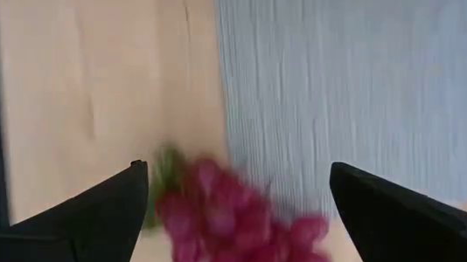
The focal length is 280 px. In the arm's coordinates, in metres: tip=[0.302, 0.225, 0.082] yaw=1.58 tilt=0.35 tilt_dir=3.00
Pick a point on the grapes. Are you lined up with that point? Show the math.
Grapes: at (233, 222)
Spot straight below the gripper: (225, 148)
Error right in the picture ≈ 0.003 m
Error up in the picture ≈ -0.041 m
Picture right, in the arm's axes = (cos(yaw), sin(yaw)) = (cos(1.58), sin(1.58)) = (-0.009, 1.000)
Picture up, in the arm's axes = (-sin(yaw), cos(yaw)) = (-1.000, -0.009)
Move = error right × picture right + error up × picture up = 0.003 × (-0.009, 1.000) + (-0.041) × (-1.000, -0.009) = (0.041, 0.003) m
Target = tip + move = (0.302, 0.225) + (0.041, 0.003) = (0.343, 0.228) m
Distance to move = √(0.041² + 0.003²) = 0.041 m
Lined up (within 0.02 m)? 0.041 ≥ 0.02, so no
